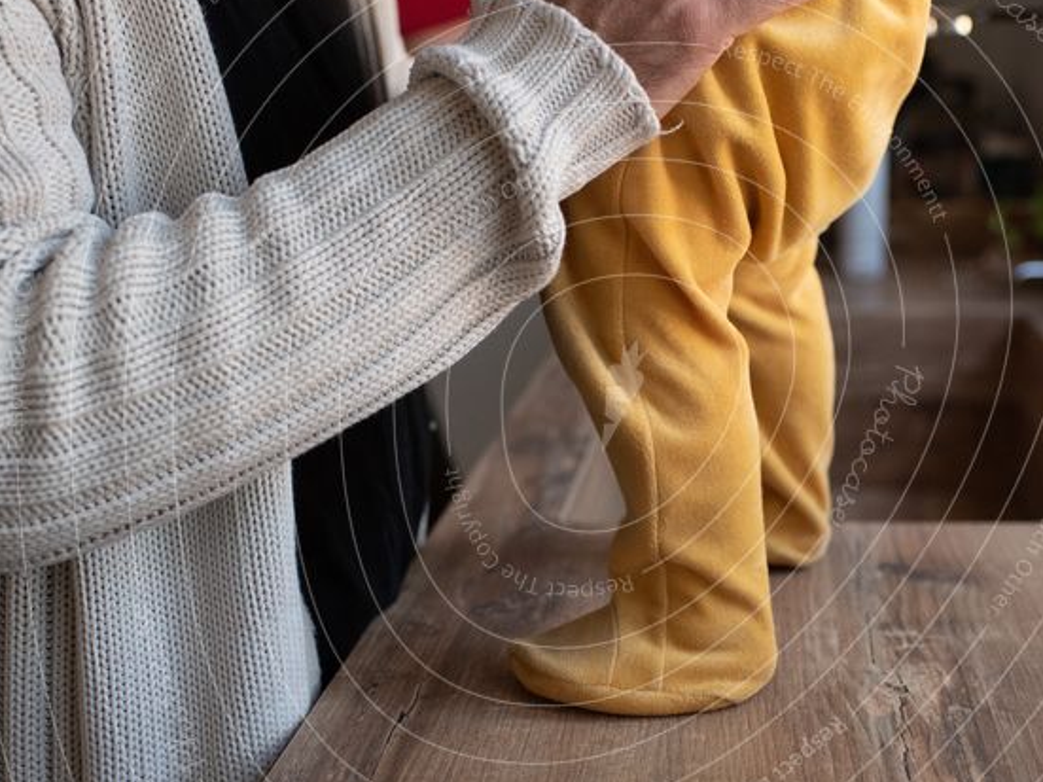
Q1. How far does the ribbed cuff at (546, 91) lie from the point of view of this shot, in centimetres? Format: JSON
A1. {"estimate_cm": 99.4}

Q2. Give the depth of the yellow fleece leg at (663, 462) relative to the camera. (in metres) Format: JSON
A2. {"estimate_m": 1.059}

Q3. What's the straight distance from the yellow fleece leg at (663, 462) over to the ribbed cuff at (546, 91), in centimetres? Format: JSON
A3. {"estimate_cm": 18.6}

